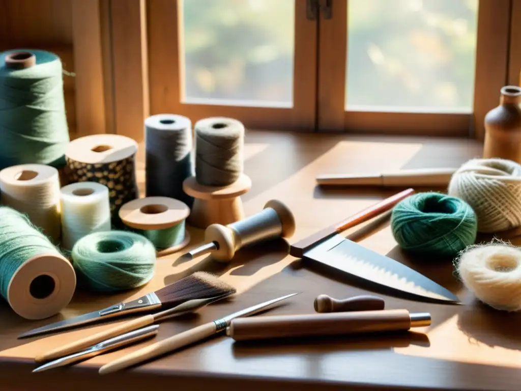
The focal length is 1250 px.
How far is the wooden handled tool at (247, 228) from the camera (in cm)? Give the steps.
Edges: (184, 257), (292, 212)
Real span parallel to the image plane ≈ 10.2 cm
Apparent span = √((292 - 184)² + (257 - 212)²) = 117 px
Distance = focal length · real span / apparent span = 1250 · 10.2 / 117 = 109.0 cm
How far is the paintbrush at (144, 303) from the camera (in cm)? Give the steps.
Edges: (19, 336), (234, 288)
Real span parallel to the image plane ≈ 17.9 cm
Apparent span = √((234 - 19)² + (336 - 288)²) = 220 px
Distance = focal length · real span / apparent span = 1250 · 17.9 / 220 = 101.7 cm
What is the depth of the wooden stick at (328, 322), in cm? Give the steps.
Edges: (226, 330), (430, 317)
Real span parallel to the image plane ≈ 15.8 cm
Apparent span = √((430 - 226)² + (330 - 317)²) = 204 px
Distance = focal length · real span / apparent span = 1250 · 15.8 / 204 = 96.8 cm
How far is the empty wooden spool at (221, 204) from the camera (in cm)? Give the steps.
Edges: (182, 186), (251, 186)
Real span parallel to the image plane ≈ 6.3 cm
Apparent span = 251 - 182 = 69 px
Distance = focal length · real span / apparent span = 1250 · 6.3 / 69 = 114.1 cm
